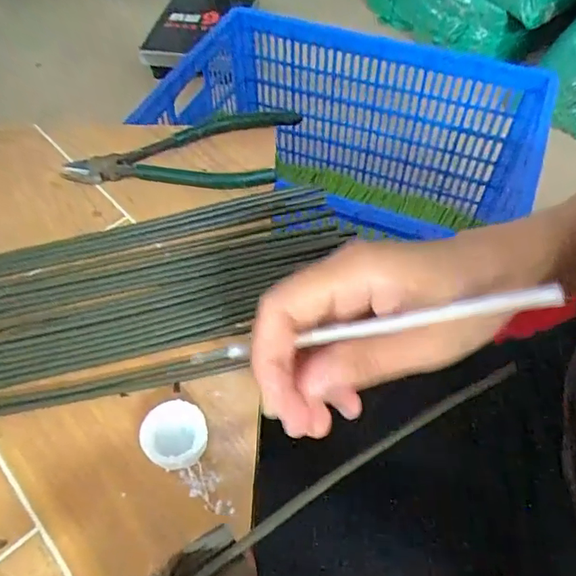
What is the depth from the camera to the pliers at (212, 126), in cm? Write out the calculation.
Opposite edges: (61, 174), (301, 117)
Real size parallel to the image plane ≈ 19.0 cm
Apparent size = √((301 - 61)² + (174 - 117)²) = 247 px
Focal length ≈ 510 px
Distance from the camera = focal length × real size / apparent size = 510 × 19.0 / 247 = 39.2 cm
